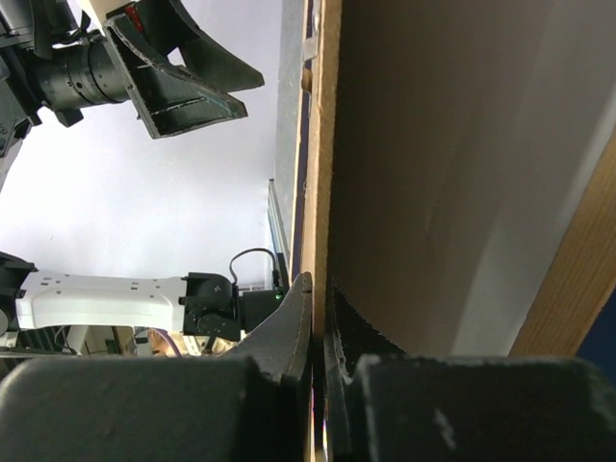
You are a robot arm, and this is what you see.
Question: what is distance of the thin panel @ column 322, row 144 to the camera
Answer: 0.097 m

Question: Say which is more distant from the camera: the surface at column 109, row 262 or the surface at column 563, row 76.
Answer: the surface at column 109, row 262

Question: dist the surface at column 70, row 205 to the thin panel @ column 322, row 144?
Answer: 0.844 m

